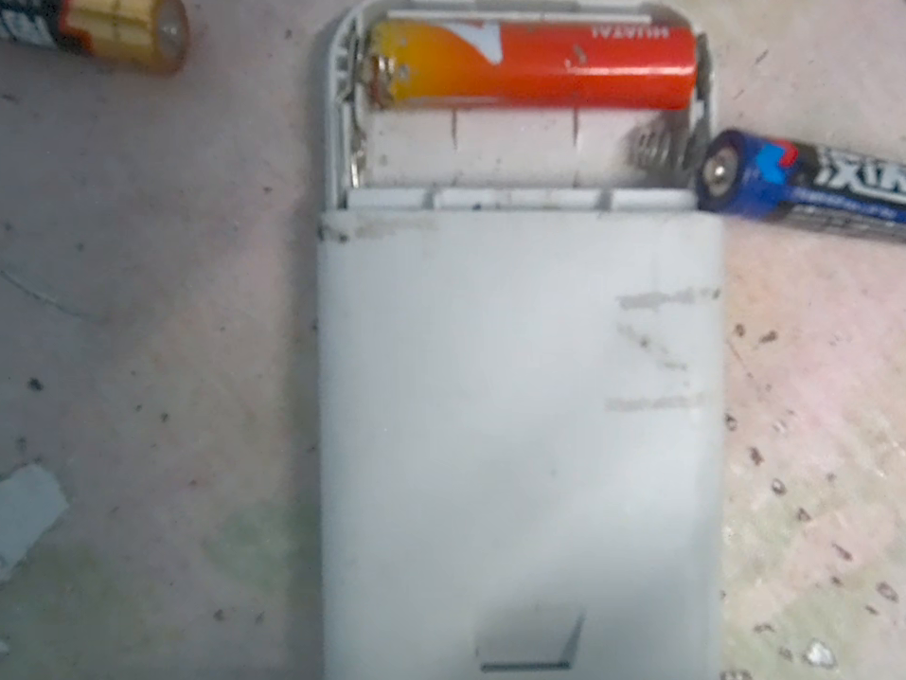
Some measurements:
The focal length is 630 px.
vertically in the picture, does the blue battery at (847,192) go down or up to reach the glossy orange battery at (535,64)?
up
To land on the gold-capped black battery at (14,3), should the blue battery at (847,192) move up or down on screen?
up
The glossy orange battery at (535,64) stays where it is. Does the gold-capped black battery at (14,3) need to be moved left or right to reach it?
right
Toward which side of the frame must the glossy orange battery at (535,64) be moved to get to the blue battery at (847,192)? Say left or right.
right
